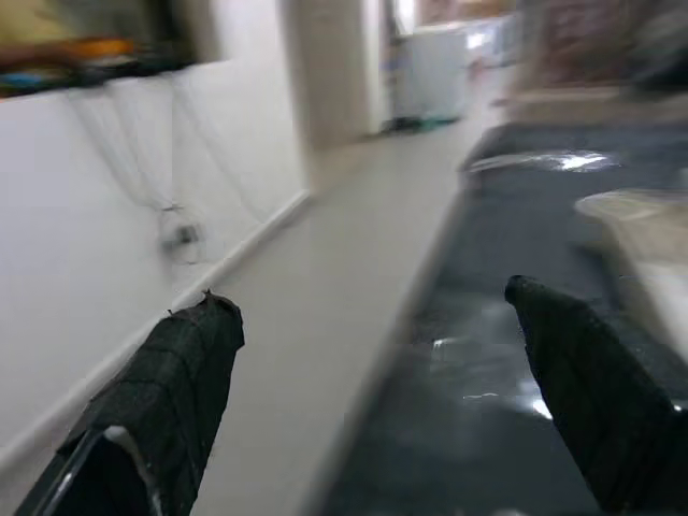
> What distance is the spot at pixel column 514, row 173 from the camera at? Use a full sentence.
In this image, the depth of the spot at pixel column 514, row 173 is roughly 21.8 in.
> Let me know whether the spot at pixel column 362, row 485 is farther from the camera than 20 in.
no
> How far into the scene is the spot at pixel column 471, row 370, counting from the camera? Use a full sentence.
In this image, the depth of the spot at pixel column 471, row 370 is roughly 10.1 in.
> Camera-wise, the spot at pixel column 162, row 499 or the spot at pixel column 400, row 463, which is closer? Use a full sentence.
Of the spot at pixel column 162, row 499 and the spot at pixel column 400, row 463, the lower depth value goes to the spot at pixel column 162, row 499.
